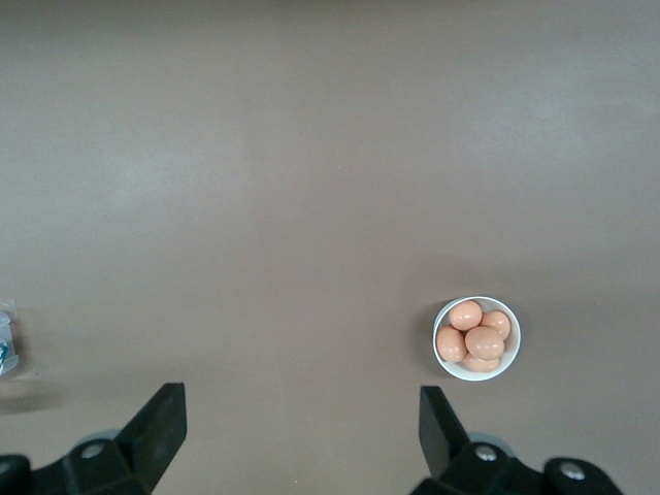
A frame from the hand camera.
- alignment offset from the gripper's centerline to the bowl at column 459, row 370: right 188 millimetres, down 151 millimetres
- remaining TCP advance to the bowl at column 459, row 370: 365 millimetres
